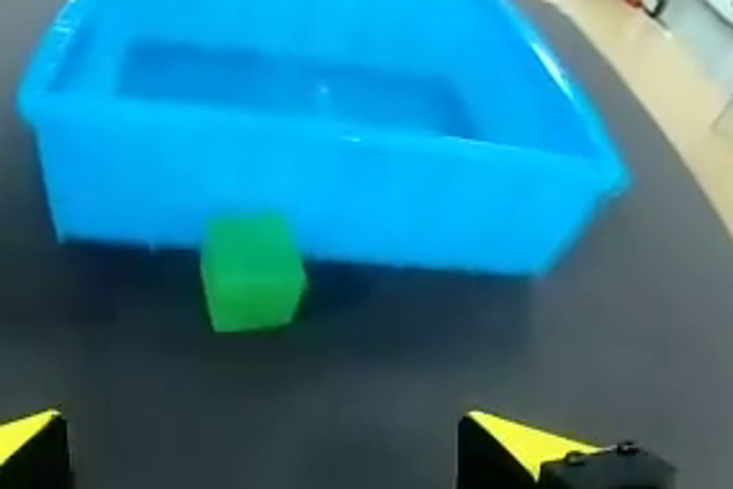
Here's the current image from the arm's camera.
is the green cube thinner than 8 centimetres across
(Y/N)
Y
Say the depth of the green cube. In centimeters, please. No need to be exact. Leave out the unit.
18
